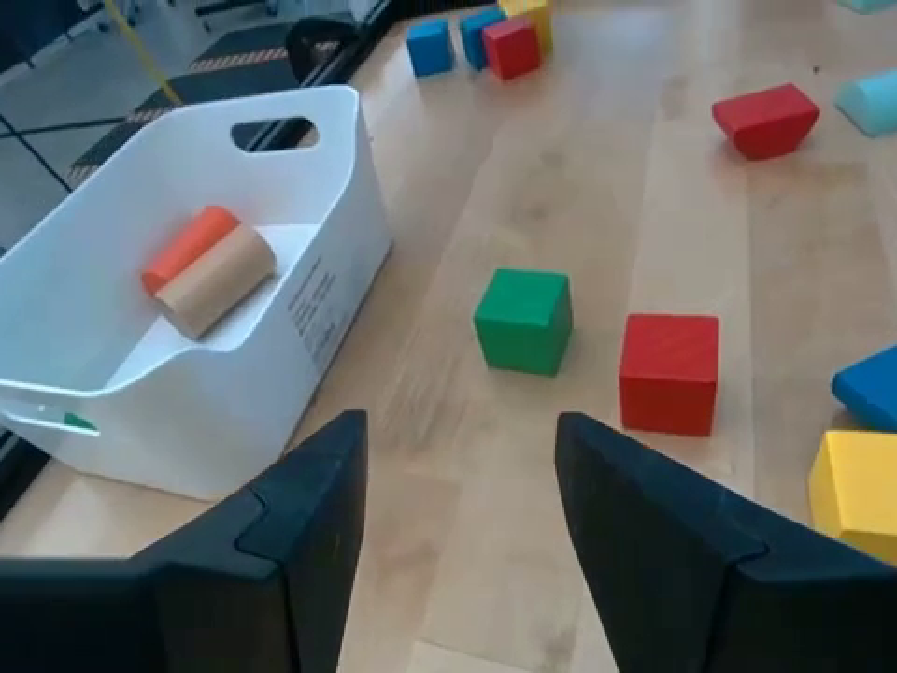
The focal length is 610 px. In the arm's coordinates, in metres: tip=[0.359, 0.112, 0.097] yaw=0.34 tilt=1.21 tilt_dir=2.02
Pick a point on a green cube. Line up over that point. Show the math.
Green cube: pixel (526, 315)
Where the gripper would land: (539, 662)
Offset right in the picture ≈ 0.017 m (measured parallel to the ground, though from here the point appears left of the landing spot)
Offset up in the picture ≈ 0.109 m
Picture right, in the arm's axes = (cos(yaw), sin(yaw)) = (cos(0.34), sin(0.34)) = (0.943, 0.333)
Picture up, in the arm's axes = (-sin(yaw), cos(yaw)) = (-0.333, 0.943)
Move = offset right × picture right + offset up × picture up = 0.017 × (0.943, 0.333) + 0.109 × (-0.333, 0.943) = (-0.020, 0.108) m
Goal = tip + move = (0.359, 0.112) + (-0.020, 0.108) = (0.339, 0.220) m
Length of the move = √((-0.020)² + 0.108²) = 0.110 m
Lined up to begin with (within 0.02 m)? 0.110 ≥ 0.02, so no
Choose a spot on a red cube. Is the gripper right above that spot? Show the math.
Red cube: pixel (671, 343)
Where the gripper would land: (539, 662)
Offset right in the picture ≈ 0.062 m
Offset up in the picture ≈ 0.081 m
Picture right, in the arm's axes = (cos(yaw), sin(yaw)) = (cos(0.34), sin(0.34)) = (0.943, 0.333)
Picture up, in the arm's axes = (-sin(yaw), cos(yaw)) = (-0.333, 0.943)
Move = offset right × picture right + offset up × picture up = 0.062 × (0.943, 0.333) + 0.081 × (-0.333, 0.943) = (0.031, 0.097) m
Goal = tip + move = (0.359, 0.112) + (0.031, 0.097) = (0.390, 0.209) m
Length of the move = √(0.031² + 0.097²) = 0.102 m
Lined up (within 0.02 m)? 0.102 ≥ 0.02, so no
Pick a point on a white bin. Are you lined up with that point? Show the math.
White bin: pixel (53, 344)
Where the gripper would land: (539, 662)
Offset right in the picture ≈ -0.203 m
Offset up in the picture ≈ 0.146 m
Picture right, in the arm's axes = (cos(yaw), sin(yaw)) = (cos(0.34), sin(0.34)) = (0.943, 0.333)
Picture up, in the arm's axes = (-sin(yaw), cos(yaw)) = (-0.333, 0.943)
Move = offset right × picture right + offset up × picture up = -0.203 × (0.943, 0.333) + 0.146 × (-0.333, 0.943) = (-0.240, 0.070) m
Goal = tip + move = (0.359, 0.112) + (-0.240, 0.070) = (0.119, 0.182) m
Length of the move = √((-0.240)² + 0.070²) = 0.250 m
Lined up (within 0.02 m)? 0.250 ≥ 0.02, so no
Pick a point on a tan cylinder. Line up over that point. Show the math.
Tan cylinder: pixel (227, 272)
Where the gripper would land: (539, 662)
Offset right in the picture ≈ -0.127 m
Offset up in the picture ≈ 0.190 m
Picture right, in the arm's axes = (cos(yaw), sin(yaw)) = (cos(0.34), sin(0.34)) = (0.943, 0.333)
Picture up, in the arm's axes = (-sin(yaw), cos(yaw)) = (-0.333, 0.943)
Move = offset right × picture right + offset up × picture up = -0.127 × (0.943, 0.333) + 0.190 × (-0.333, 0.943) = (-0.183, 0.137) m
Goal = tip + move = (0.359, 0.112) + (-0.183, 0.137) = (0.176, 0.249) m
Length of the move = √((-0.183)² + 0.137²) = 0.229 m
Lined up to begin with (within 0.02 m)? 0.229 ≥ 0.02, so no
